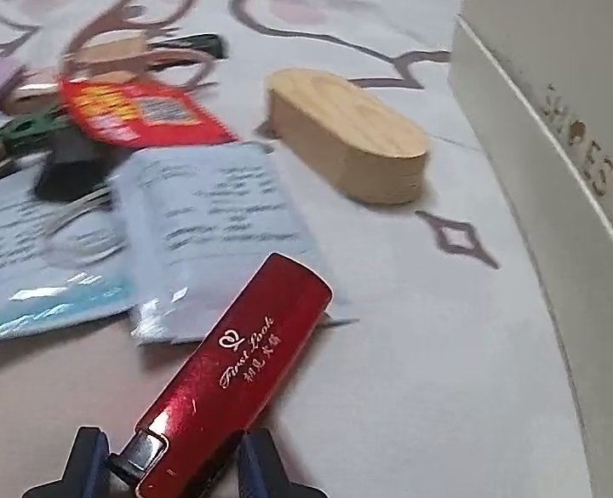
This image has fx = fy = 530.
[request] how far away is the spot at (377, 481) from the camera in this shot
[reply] Approx. 4.8 in
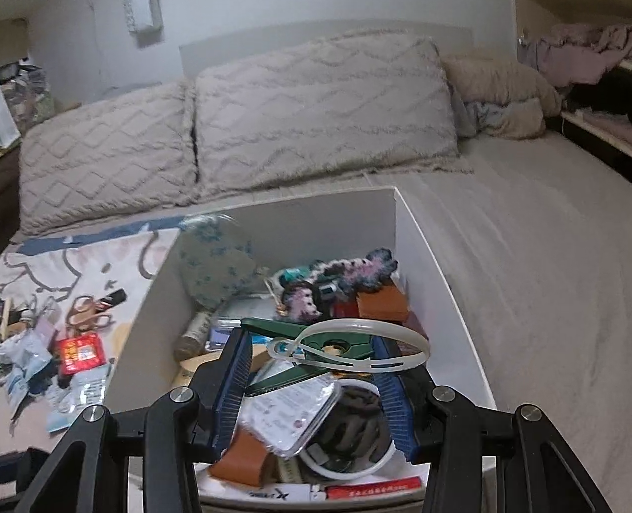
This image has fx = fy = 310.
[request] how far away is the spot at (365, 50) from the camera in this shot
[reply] Approx. 25.7 in
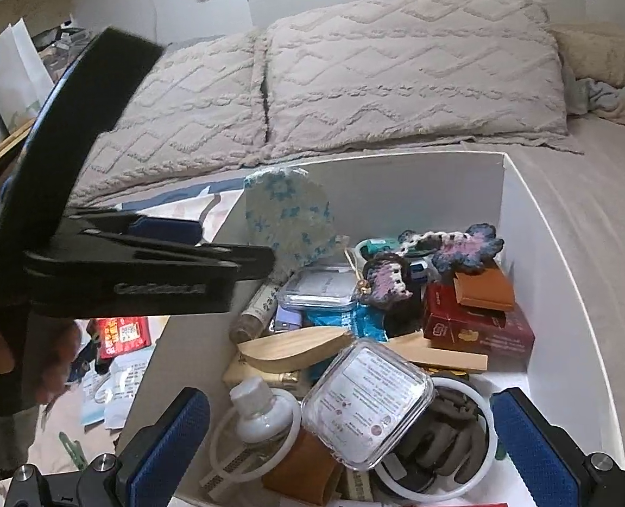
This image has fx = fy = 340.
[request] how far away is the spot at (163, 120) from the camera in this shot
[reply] Approx. 28.5 in
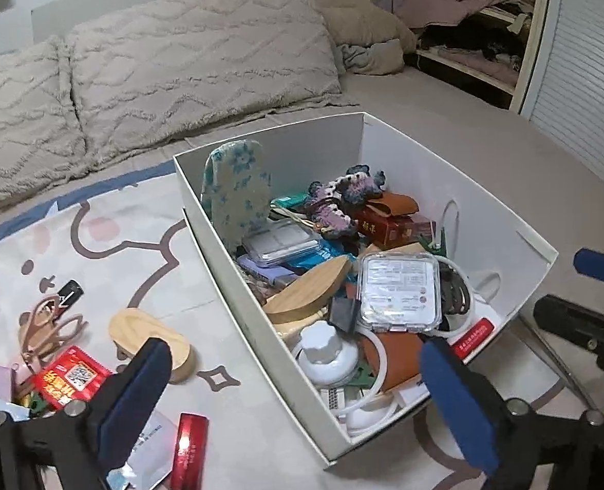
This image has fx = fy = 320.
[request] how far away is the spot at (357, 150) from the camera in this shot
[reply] Approx. 17.3 in
